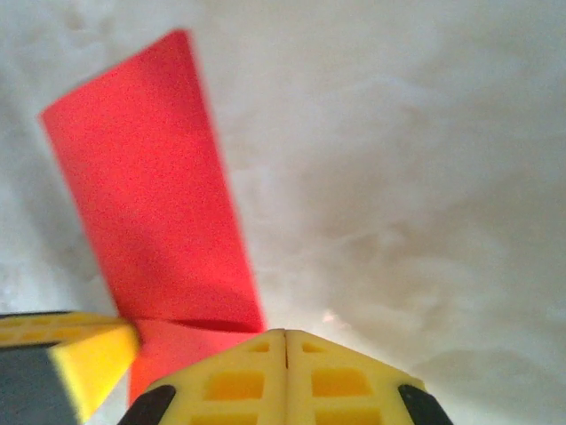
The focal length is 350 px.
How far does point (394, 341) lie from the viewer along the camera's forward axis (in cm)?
9.0

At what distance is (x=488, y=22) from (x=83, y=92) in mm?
145

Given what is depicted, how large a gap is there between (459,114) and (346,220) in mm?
35

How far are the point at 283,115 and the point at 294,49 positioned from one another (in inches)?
0.63

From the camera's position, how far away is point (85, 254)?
180 millimetres

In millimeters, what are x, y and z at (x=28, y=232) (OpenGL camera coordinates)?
(-161, -13, -219)

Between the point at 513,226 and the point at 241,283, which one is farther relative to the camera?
the point at 241,283

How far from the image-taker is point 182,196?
0.406 feet

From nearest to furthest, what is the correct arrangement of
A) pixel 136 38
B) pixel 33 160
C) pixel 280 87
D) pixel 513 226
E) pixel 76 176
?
pixel 513 226 < pixel 280 87 < pixel 136 38 < pixel 76 176 < pixel 33 160

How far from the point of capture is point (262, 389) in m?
0.063

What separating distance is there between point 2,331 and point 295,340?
14.2 cm

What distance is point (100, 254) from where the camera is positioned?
17.1 centimetres

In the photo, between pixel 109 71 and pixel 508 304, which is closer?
pixel 508 304

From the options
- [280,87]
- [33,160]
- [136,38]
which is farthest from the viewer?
[33,160]

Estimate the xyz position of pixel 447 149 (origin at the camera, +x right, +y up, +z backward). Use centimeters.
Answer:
(3.4, 1.3, -7.2)

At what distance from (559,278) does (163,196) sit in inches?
4.65

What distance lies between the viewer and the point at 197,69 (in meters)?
0.105

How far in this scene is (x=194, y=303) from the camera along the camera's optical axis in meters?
0.135

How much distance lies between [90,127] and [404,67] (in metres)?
0.130

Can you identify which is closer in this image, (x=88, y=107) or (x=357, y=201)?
(x=357, y=201)

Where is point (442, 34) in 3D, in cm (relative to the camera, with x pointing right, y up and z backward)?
(3.1, 3.5, -6.7)

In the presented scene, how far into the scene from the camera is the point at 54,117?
162 mm

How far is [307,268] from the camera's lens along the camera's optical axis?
10.0 cm
